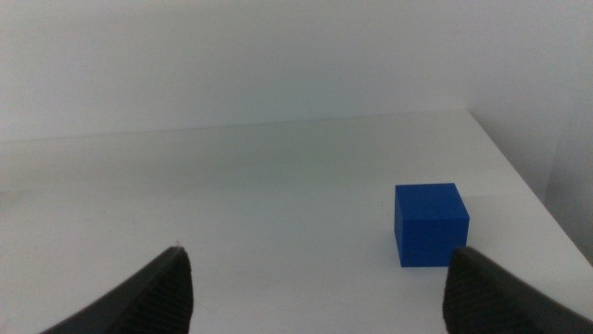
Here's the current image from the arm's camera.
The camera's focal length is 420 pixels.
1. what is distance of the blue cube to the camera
Looks like 324 millimetres.
